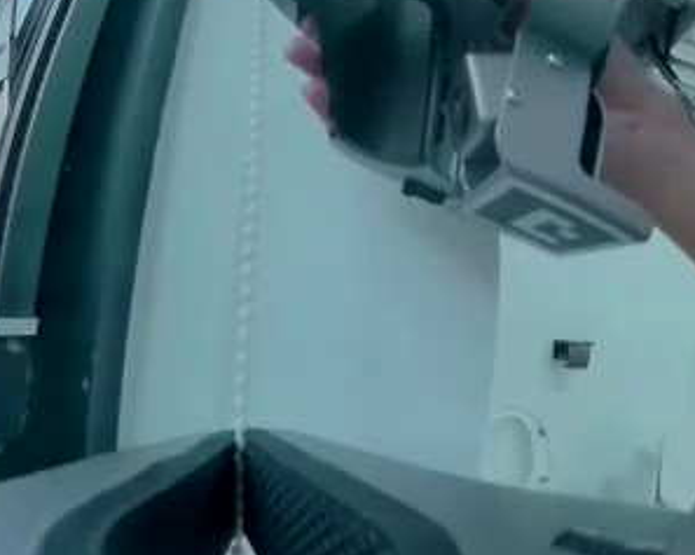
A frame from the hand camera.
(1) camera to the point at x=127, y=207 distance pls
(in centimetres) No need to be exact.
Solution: Roughly 19 centimetres from the viewpoint.
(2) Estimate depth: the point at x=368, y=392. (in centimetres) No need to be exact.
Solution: The point at x=368, y=392 sits about 21 centimetres away.
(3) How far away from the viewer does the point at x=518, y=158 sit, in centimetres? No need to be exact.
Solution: 10 centimetres.
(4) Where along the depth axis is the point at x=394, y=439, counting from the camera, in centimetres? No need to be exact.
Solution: Around 21 centimetres.
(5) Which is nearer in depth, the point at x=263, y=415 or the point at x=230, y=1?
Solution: The point at x=263, y=415, by the look of it.
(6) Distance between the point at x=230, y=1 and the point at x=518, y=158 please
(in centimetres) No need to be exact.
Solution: It comes to 27 centimetres.
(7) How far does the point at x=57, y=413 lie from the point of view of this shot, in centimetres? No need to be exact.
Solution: The point at x=57, y=413 sits about 16 centimetres away.
